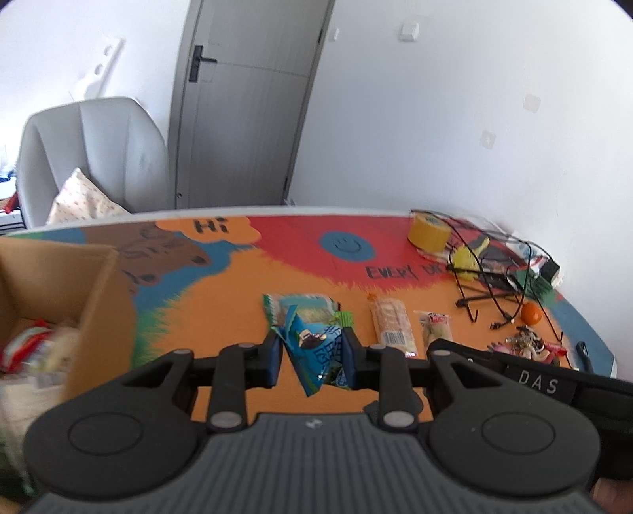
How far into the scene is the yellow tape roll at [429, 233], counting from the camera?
52.1 centimeters from the camera.
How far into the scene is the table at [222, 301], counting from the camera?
31.6 centimeters from the camera.
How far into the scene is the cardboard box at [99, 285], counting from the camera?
15.8 centimeters from the camera.
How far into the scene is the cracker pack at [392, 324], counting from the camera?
30.9 centimeters from the camera.
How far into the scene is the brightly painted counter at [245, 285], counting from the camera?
34.6 centimeters from the camera.
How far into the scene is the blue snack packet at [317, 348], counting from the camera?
13.0 centimeters from the camera.
